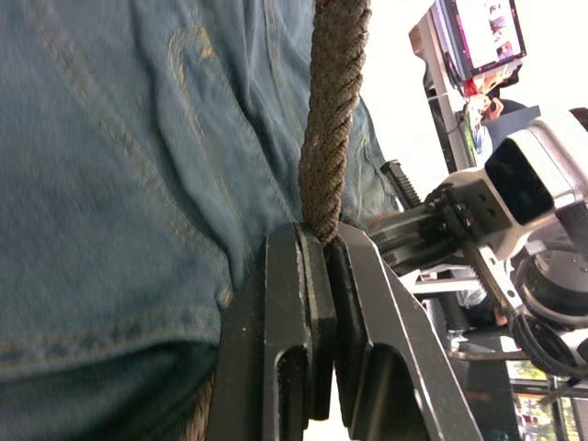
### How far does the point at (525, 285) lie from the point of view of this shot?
266 mm

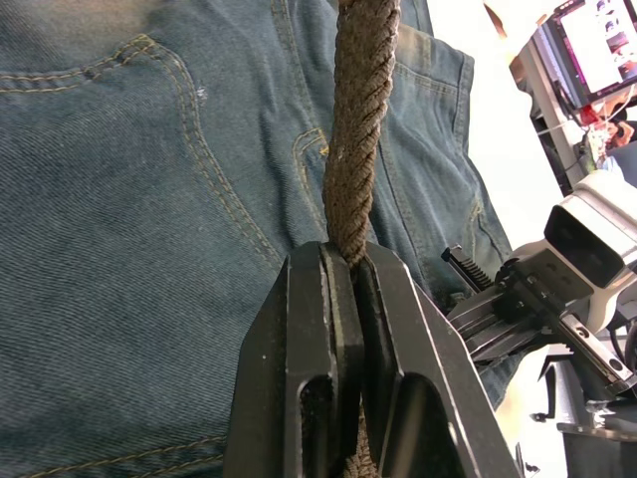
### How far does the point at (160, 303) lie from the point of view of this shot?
154 mm

